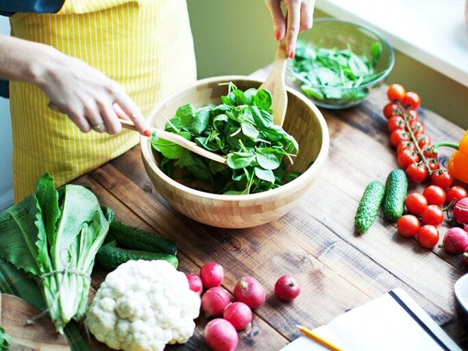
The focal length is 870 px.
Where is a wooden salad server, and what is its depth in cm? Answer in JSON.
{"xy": [278, 84], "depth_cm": 149.6}
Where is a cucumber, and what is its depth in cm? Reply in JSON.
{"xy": [125, 255], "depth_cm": 135.5}
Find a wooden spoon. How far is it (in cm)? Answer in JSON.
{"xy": [177, 142], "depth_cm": 140.0}
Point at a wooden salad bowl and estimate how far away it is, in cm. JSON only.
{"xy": [240, 204], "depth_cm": 133.0}
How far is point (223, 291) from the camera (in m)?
1.33
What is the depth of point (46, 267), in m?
1.29
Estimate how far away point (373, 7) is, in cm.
200.5
